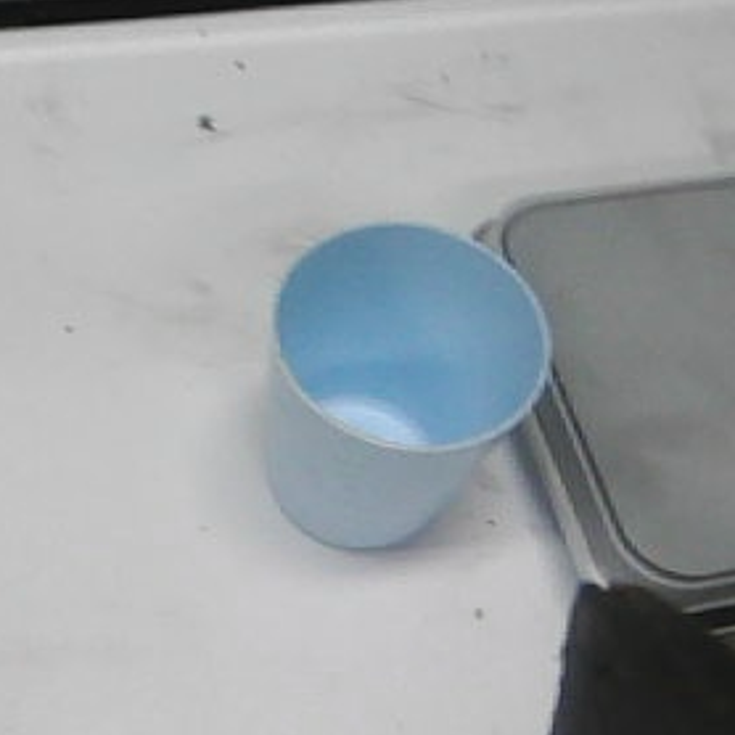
Input: How wide do my fingers need to spread to hold the cup at (411,339)?
Output: It measures about 70 mm.
Input: Find the distance between the cup at (411,339) and the camera.
Output: Its depth is about 402 mm.
